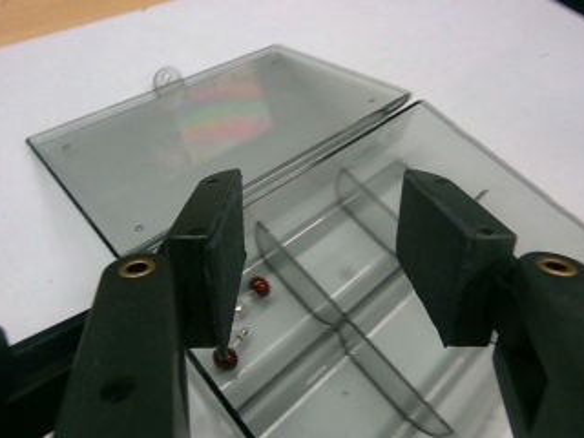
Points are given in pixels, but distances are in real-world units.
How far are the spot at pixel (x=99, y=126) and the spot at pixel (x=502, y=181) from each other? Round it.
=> approximately 9 inches
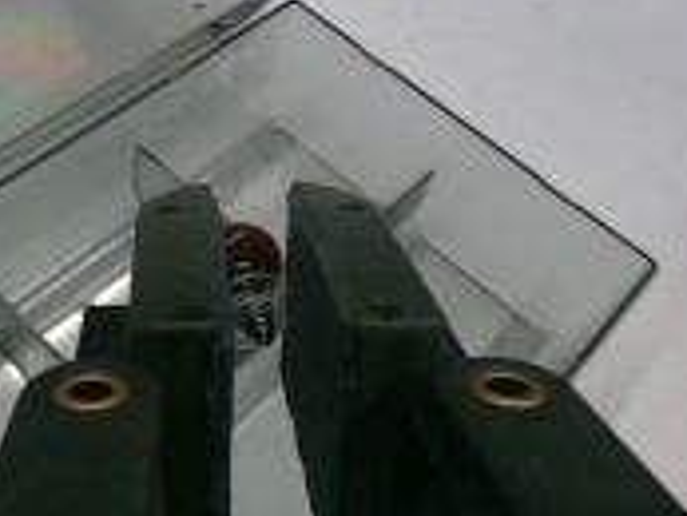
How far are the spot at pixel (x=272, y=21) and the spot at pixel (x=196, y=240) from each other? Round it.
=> approximately 7 inches
